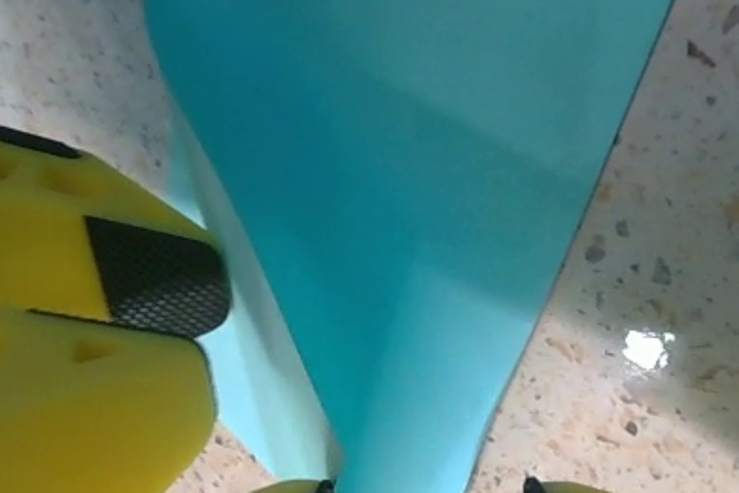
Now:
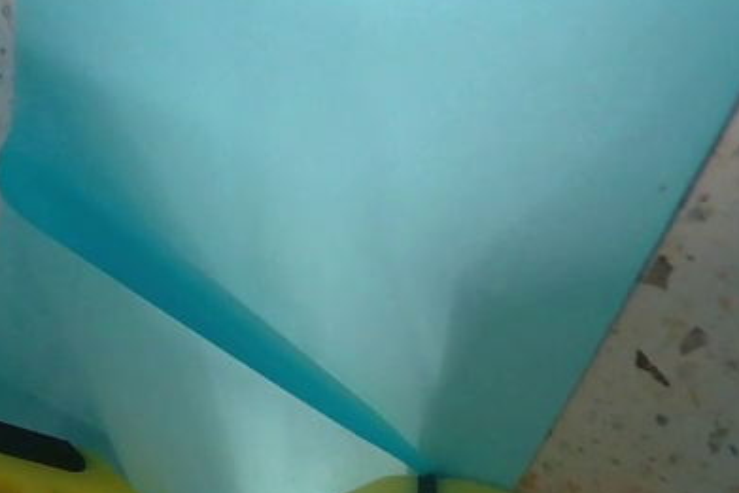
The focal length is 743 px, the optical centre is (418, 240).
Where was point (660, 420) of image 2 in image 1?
[710, 101]
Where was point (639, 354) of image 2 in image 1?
[689, 43]
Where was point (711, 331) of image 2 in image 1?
out of view
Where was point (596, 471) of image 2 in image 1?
[659, 166]
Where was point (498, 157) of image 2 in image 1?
out of view
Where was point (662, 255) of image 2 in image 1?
out of view
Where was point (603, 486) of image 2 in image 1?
[666, 179]
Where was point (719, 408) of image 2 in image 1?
out of view
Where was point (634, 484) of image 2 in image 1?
[691, 170]
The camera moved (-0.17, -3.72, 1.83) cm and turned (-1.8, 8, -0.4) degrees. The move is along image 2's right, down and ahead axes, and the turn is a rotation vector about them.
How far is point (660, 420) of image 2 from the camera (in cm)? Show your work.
Match in image 1: (710, 101)
Lens distortion: small
Corrected for the turn = (710, 101) rotated by (1.8, -8, 0.4) degrees = (598, 85)
Shift in y = 85 - 420 = -335 px
Pixels from centre = 85 - 240 = -155 px
Depth = (focal length * move down - pixels from centre * move ahead) / shift = (743 * (-3.72) - (-155) * 1.83) / (-335) = (-2763.96 - (-283.65)) / (-335) = -2480.31 / (-335) = 7.4 cm
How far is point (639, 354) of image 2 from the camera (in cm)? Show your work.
Match in image 1: (689, 43)
Lens distortion: small
Corrected for the turn = (689, 43) rotated by (1.8, -8, 0.4) degrees = (580, 28)
Shift in y = 28 - 354 = -326 px
Pixels from centre = 28 - 240 = -212 px
Depth = (focal length * move down - pixels from centre * move ahead) / shift = (743 * (-3.72) - (-212) * 1.83) / (-326) = (-2763.96 - (-387.96)) / (-326) = -2376 / (-326) = 7.3 cm
